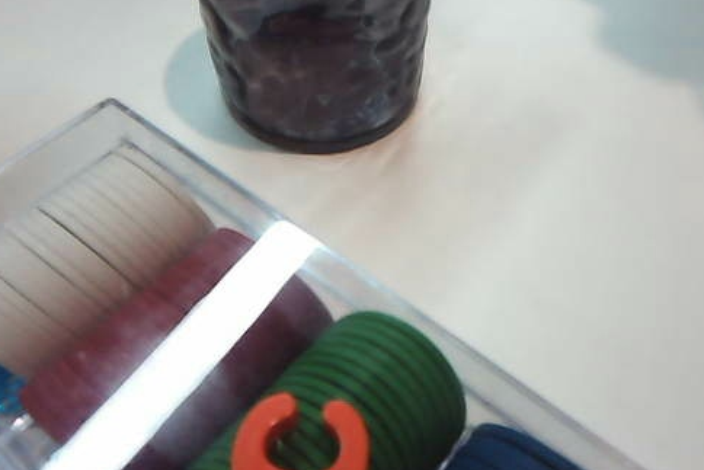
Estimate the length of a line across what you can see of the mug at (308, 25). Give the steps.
True span ≈ 6.8 cm
Endpoints: (204, 25), (426, 25)
Span in the image = 426 - 204 = 222 px
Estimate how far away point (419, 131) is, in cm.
22.8
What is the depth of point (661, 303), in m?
0.188
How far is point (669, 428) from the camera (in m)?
0.167
